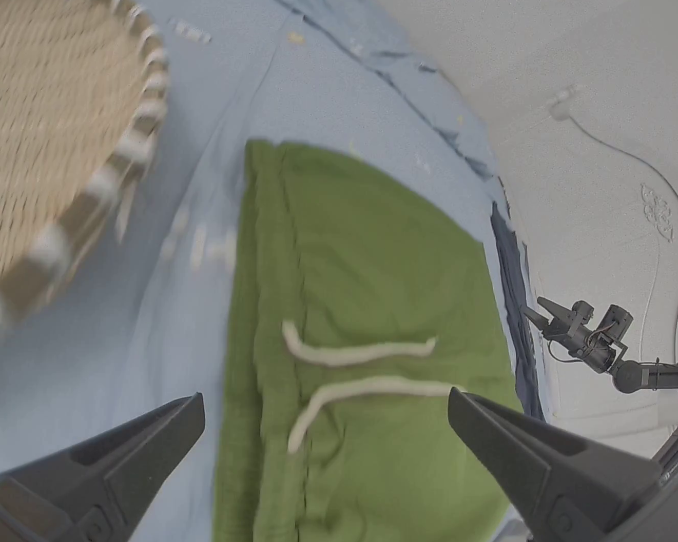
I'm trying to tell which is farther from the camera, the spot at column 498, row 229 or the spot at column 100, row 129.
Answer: the spot at column 498, row 229
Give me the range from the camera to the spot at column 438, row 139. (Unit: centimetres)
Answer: about 60.5 cm
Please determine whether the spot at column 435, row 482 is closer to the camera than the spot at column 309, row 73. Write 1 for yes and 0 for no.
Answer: 1
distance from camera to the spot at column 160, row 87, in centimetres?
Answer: about 9.0 cm
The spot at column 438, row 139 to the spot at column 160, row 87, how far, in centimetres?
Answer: about 66.1 cm
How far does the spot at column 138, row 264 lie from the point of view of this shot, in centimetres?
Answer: about 12.4 cm
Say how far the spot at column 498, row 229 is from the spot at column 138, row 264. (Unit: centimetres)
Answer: about 80.5 cm
